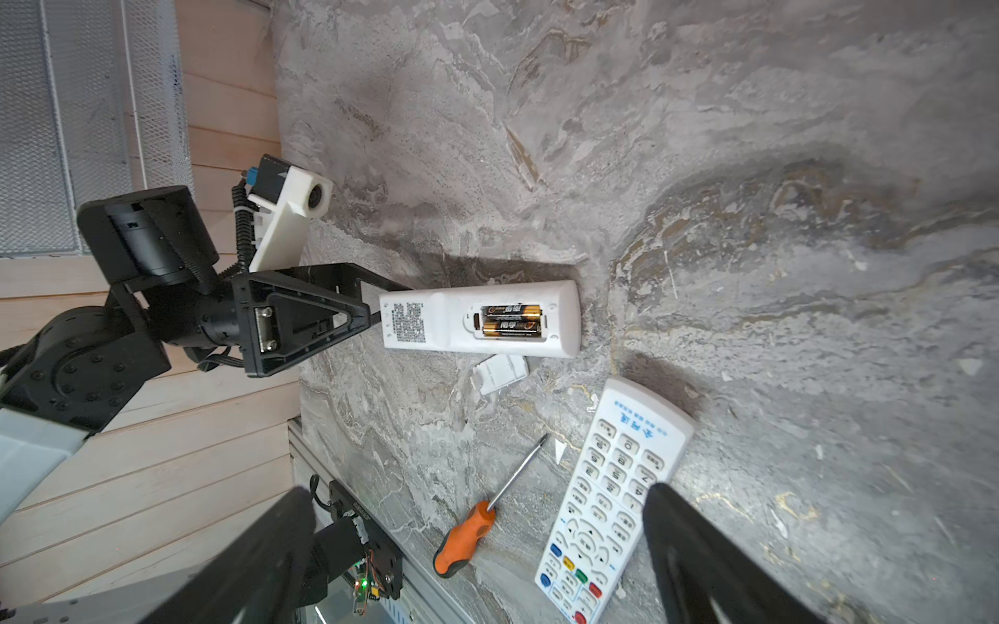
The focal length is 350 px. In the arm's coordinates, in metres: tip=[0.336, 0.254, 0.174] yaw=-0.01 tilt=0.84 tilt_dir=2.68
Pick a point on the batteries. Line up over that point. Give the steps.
Batteries: at (510, 314)
Going straight down, the gripper lands at: (662, 369)
Gap right in the image ≈ -0.093 m
Gap up in the image ≈ 0.024 m
Image right, in the arm's axes = (cos(yaw), sin(yaw)) = (cos(-0.01), sin(-0.01)) = (1.000, -0.010)
Image up, in the arm's axes = (-sin(yaw), cos(yaw)) = (0.010, 1.000)
Move = gap right · image right + gap up · image up = -0.093 · (1.000, -0.010) + 0.024 · (0.010, 1.000) = (-0.093, 0.025) m
Target = tip + move = (0.336, 0.254) + (-0.093, 0.025) = (0.243, 0.279) m
Distance to move = √((-0.093)² + 0.025²) = 0.096 m
Already lined up (within 0.02 m)? 0.096 ≥ 0.02, so no
